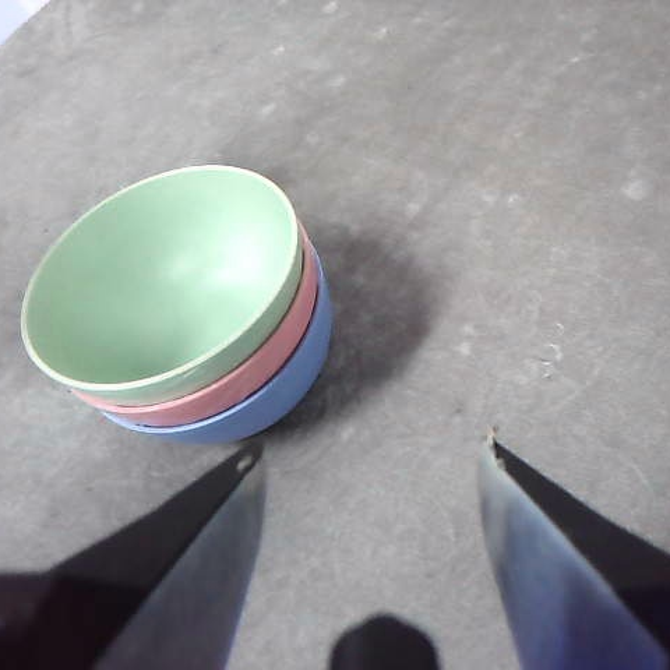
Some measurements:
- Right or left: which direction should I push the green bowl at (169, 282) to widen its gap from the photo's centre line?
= left
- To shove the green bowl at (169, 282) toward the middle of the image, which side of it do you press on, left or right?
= left
